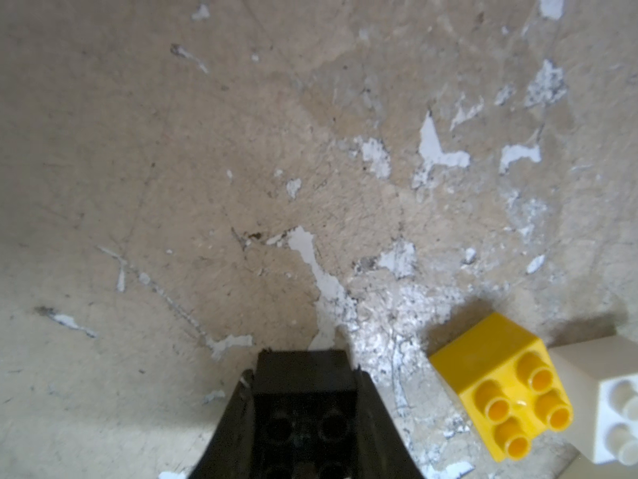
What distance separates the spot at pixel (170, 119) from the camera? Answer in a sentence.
The z-distance from the camera to the spot at pixel (170, 119) is 0.080 m.
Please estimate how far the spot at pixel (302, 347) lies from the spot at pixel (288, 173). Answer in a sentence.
The distance of the spot at pixel (302, 347) from the spot at pixel (288, 173) is about 0.059 m.
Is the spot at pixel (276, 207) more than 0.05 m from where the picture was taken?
yes
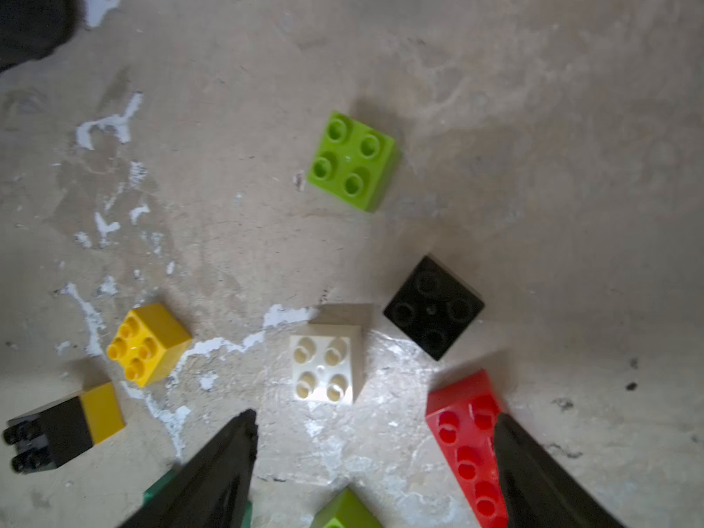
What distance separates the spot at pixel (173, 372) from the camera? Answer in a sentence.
The z-distance from the camera to the spot at pixel (173, 372) is 0.200 m.
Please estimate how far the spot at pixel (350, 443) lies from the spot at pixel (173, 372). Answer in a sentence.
The distance of the spot at pixel (350, 443) from the spot at pixel (173, 372) is about 0.123 m.
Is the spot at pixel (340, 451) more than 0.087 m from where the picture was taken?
yes
